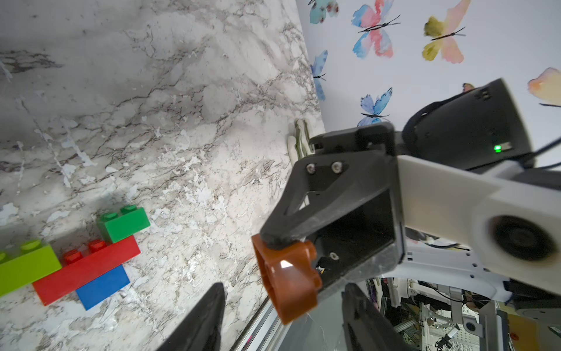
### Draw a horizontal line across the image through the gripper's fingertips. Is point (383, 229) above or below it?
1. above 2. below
1. above

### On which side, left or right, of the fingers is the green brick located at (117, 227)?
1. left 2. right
1. left

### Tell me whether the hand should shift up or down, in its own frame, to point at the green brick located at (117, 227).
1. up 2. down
2. down

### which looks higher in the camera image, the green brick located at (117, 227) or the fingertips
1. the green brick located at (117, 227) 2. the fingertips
1. the green brick located at (117, 227)

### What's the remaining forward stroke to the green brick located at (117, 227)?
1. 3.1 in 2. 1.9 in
1. 3.1 in

